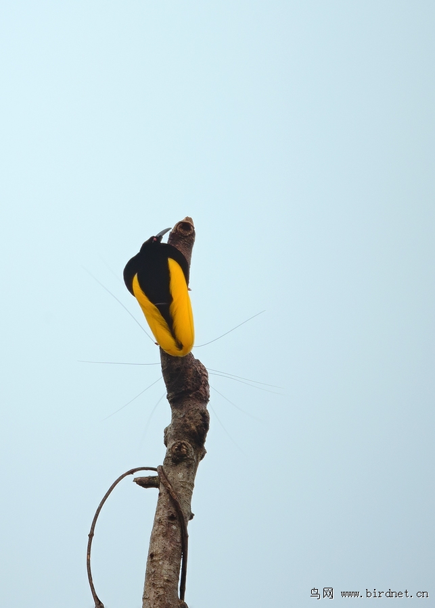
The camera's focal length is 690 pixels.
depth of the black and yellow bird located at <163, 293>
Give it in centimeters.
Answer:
125.3 centimeters.
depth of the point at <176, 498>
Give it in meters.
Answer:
1.126 meters.
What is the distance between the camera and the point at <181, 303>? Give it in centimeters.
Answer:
125.6 centimeters.
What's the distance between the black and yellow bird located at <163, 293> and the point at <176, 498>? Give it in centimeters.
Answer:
35.9 centimeters.
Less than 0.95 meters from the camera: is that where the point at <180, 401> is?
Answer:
No.
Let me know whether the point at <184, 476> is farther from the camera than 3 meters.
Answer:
No.
